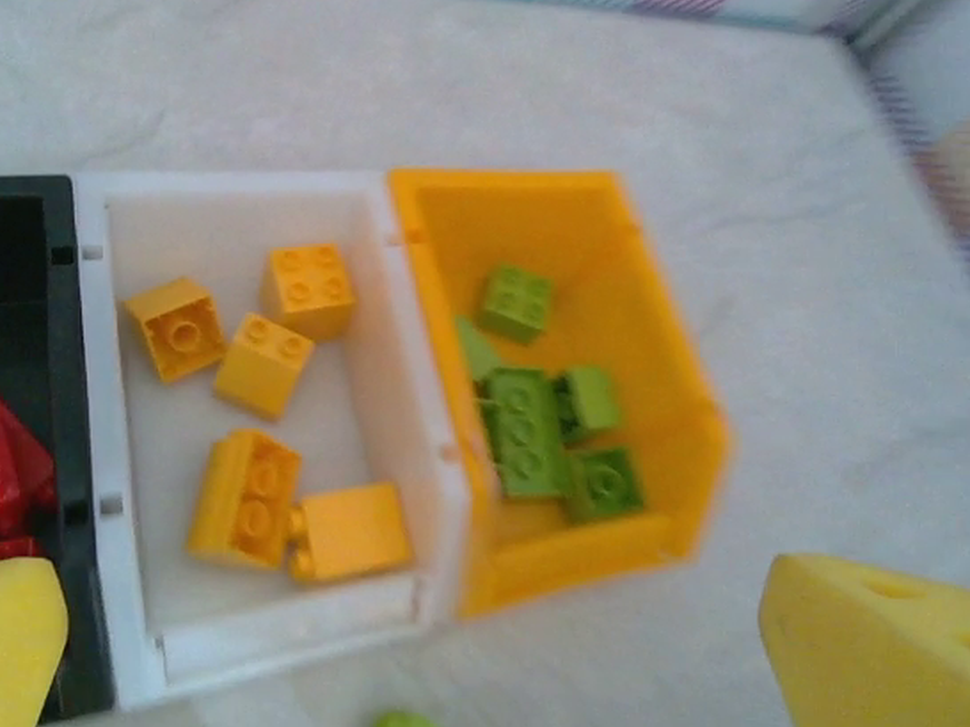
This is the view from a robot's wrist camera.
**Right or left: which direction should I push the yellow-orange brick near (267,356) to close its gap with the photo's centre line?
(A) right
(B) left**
(A)

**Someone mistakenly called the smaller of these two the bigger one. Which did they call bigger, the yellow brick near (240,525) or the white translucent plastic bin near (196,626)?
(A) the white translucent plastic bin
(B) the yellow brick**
(B)

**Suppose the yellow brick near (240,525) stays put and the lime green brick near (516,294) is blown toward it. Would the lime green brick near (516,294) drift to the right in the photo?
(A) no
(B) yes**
(A)

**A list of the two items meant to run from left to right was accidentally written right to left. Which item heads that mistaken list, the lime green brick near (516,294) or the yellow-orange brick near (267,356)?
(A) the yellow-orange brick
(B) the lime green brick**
(B)

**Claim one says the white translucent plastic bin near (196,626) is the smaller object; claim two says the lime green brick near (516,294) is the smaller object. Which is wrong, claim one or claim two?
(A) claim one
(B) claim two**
(A)

